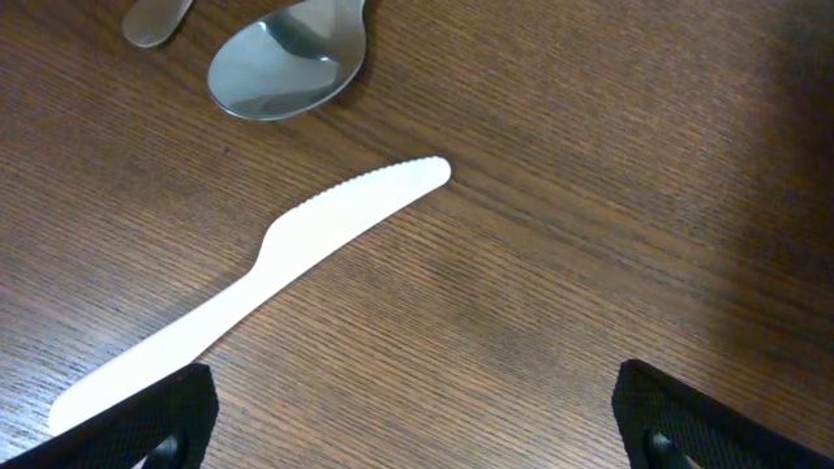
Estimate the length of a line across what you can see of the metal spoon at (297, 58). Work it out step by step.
Real size ~ 6.0 cm
Opposite edges: (210, 90), (365, 34)
Size in the image = sqrt((365 - 210)**2 + (90 - 34)**2) = 165 px
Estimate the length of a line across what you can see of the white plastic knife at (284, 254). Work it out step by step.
Real size ~ 17.1 cm
Opposite edges: (50, 420), (419, 159)
Size in the image = sqrt((419 - 50)**2 + (420 - 159)**2) = 452 px
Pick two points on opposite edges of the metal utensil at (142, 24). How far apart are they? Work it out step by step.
Real size ~ 2.2 cm
Opposite edges: (123, 24), (177, 24)
Size in the image = 177 - 123 = 54 px
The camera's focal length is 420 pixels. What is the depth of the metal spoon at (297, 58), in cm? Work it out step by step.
Depth = focal length * real size / size in the image = 420 * 6.0 / 165 = 15.3 cm
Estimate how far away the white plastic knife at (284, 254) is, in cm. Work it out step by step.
Depth = focal length * real size / size in the image = 420 * 17.1 / 452 = 15.9 cm
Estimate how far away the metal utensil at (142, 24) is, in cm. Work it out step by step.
Depth = focal length * real size / size in the image = 420 * 2.2 / 54 = 17.1 cm
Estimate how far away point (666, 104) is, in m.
0.164
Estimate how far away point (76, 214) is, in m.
0.164
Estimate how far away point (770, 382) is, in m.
0.158
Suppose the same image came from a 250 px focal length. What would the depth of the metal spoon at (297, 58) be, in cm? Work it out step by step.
Depth = focal length * real size / size in the image = 250 * 6.0 / 165 = 9.1 cm
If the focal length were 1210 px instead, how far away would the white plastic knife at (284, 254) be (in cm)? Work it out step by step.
Depth = focal length * real size / size in the image = 1210 * 17.1 / 452 = 45.8 cm
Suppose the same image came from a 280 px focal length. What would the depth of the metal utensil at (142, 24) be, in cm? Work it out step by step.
Depth = focal length * real size / size in the image = 280 * 2.2 / 54 = 11.4 cm
